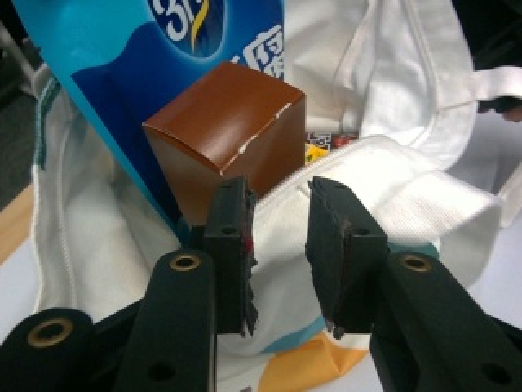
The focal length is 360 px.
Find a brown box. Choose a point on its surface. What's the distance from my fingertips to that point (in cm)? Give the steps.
Where the fingertips would meet: at (278, 202), depth ≈ 11.2 cm
Brown box: at (225, 133), depth ≈ 14.9 cm
Forward = object depth − fingertip depth = 14.9 − 11.2 = 3.7 cm
Right of the fingertips ≈ -1.9 cm
Down from the fingertips ≈ -2.8 cm
Straight-line distance = √(forward² + right² + down²) = √(3.7² + (-1.9)² + (-2.8)²) = 5.0 cm
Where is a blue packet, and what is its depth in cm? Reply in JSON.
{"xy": [128, 51], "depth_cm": 16.3}
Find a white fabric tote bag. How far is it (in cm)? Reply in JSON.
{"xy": [379, 98], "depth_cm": 27.7}
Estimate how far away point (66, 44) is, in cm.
14.3
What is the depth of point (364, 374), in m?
0.248
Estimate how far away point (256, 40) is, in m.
0.234
